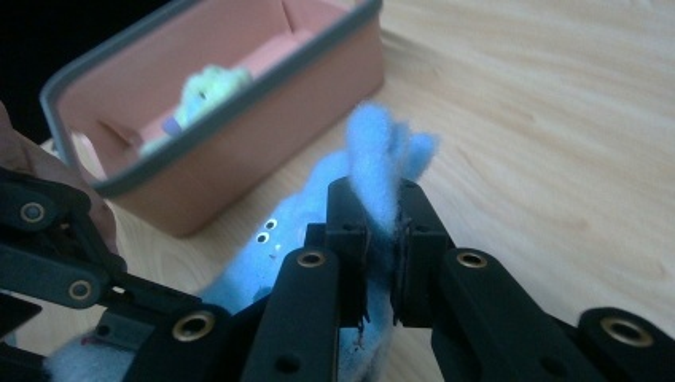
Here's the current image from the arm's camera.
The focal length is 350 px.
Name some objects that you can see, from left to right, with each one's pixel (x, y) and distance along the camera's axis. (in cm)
- light green plush toy: [206, 89]; 30.9 cm
- pink plastic bin: [311, 62]; 24.3 cm

